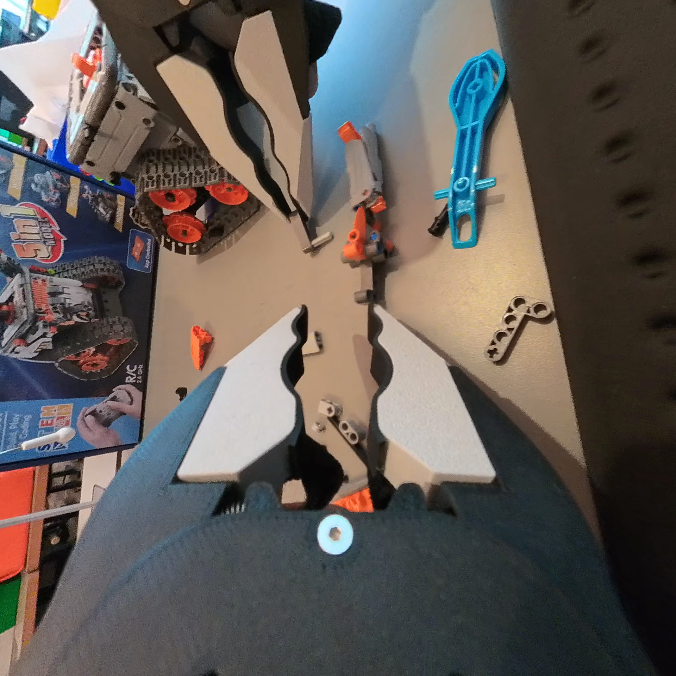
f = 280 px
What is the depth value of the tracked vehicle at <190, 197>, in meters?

Around 0.247 m.

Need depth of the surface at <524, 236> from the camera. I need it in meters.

Around 0.131 m.

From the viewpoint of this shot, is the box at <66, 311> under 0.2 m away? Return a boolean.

False

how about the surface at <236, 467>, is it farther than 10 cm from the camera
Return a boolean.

False

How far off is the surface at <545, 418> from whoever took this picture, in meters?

Around 0.119 m.

